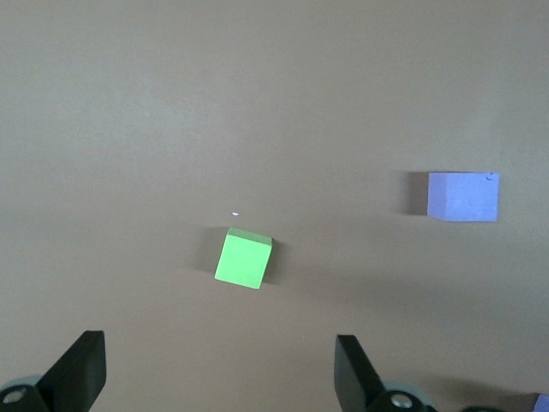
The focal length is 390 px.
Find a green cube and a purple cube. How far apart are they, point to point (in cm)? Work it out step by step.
Green cube: pixel (247, 249), depth ≈ 49.9 cm
Purple cube: pixel (460, 197), depth ≈ 47.7 cm
Offset across the image ≈ 27.0 cm
Depth offset = 49.9 − 47.7 = 2.2 cm
Total distance = √(offset across the image² + depth offset²) = √(27.0² + 2.2²) = 27.1 cm
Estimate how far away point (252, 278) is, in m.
0.502
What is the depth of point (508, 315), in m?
0.547
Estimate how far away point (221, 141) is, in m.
0.547
